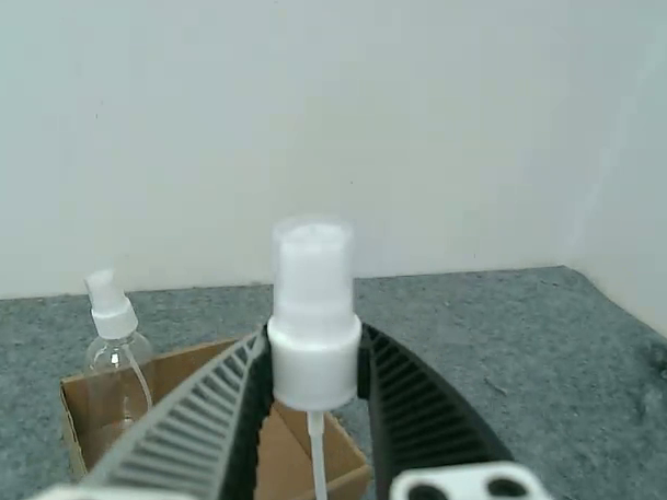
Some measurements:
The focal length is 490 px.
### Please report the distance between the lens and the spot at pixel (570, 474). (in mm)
441 mm

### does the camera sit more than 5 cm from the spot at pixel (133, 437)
yep

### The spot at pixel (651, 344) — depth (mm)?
651 mm

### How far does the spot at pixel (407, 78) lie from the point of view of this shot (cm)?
57.6 cm

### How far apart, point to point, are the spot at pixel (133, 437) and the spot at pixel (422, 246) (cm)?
65.0 cm

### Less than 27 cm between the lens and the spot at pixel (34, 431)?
nope

